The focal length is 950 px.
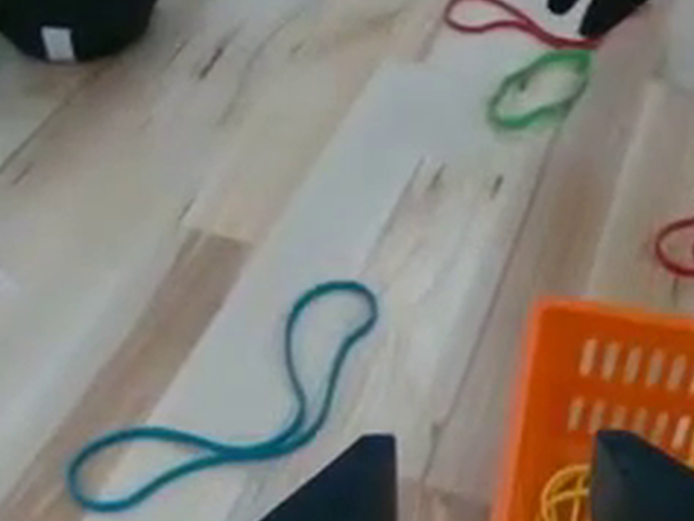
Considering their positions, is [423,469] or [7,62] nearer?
[423,469]

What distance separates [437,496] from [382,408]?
0.04 meters

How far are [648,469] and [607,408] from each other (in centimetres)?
22.6

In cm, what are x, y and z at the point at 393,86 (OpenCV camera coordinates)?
(2.4, -8.5, 47.5)

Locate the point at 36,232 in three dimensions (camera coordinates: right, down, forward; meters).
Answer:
(-0.129, -0.011, 0.409)

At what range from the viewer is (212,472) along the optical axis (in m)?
0.32

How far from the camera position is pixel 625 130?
0.44 metres

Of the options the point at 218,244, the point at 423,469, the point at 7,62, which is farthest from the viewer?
the point at 7,62

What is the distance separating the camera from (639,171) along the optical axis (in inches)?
16.66

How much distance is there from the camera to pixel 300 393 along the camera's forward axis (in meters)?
0.34

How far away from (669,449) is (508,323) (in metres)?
0.08

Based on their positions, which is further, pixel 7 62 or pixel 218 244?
pixel 7 62

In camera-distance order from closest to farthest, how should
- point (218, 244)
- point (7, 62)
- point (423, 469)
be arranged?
point (423, 469) < point (218, 244) < point (7, 62)

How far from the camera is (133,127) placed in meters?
0.46

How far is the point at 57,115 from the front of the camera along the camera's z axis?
465 mm

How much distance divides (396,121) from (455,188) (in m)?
0.05

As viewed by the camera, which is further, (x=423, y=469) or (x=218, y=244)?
(x=218, y=244)

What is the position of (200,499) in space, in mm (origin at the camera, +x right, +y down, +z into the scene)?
(-48, 79, 315)

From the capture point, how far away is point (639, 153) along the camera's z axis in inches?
17.00

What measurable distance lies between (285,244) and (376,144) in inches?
2.95

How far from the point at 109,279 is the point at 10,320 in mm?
40

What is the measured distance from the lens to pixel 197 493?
316mm

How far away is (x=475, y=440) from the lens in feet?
1.07
